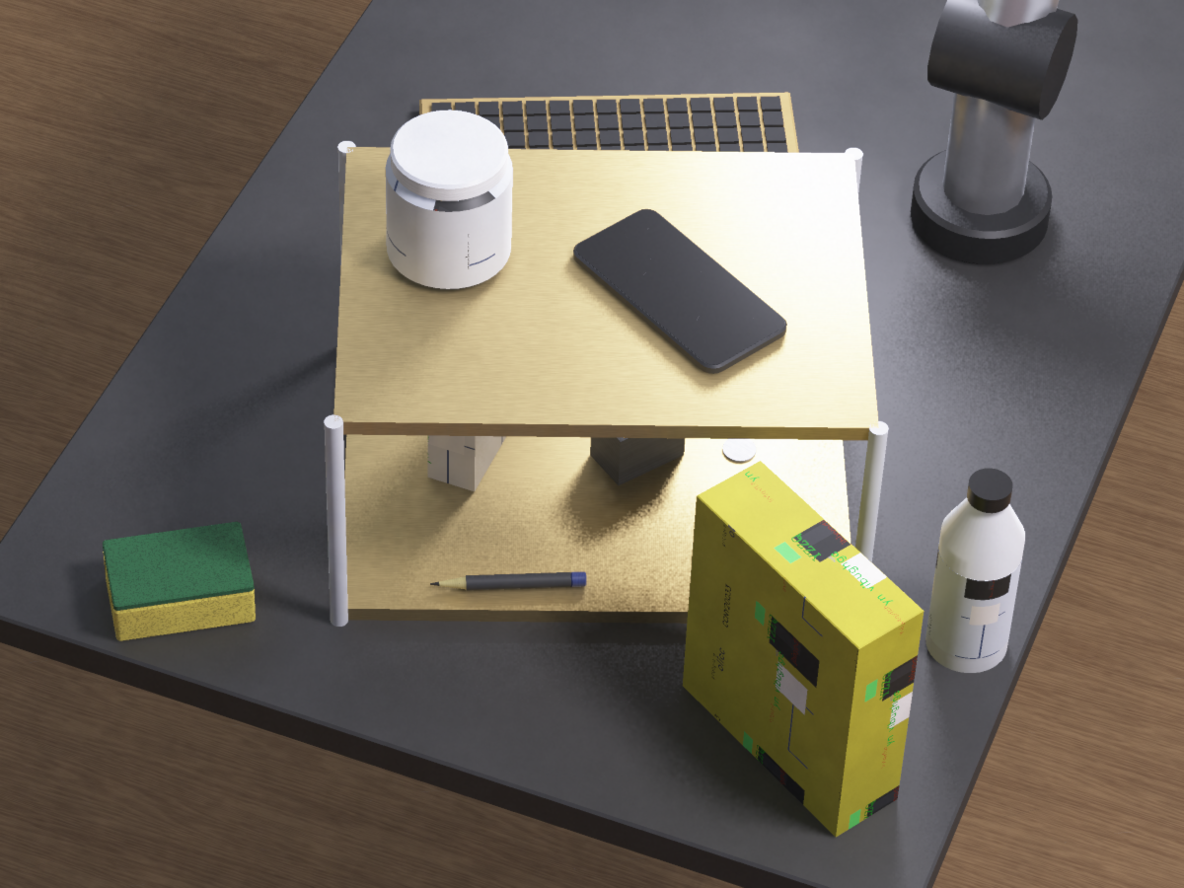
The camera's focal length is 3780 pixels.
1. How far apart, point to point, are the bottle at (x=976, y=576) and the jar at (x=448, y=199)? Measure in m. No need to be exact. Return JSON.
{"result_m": 0.4}
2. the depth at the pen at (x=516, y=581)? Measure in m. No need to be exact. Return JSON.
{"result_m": 2.7}
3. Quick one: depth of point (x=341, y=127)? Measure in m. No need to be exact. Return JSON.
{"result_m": 3.0}
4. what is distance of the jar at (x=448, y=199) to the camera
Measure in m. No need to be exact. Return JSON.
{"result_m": 2.6}
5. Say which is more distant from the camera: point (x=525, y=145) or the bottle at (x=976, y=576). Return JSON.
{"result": "point (x=525, y=145)"}
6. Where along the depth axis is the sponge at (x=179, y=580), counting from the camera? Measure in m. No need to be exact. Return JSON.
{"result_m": 2.7}
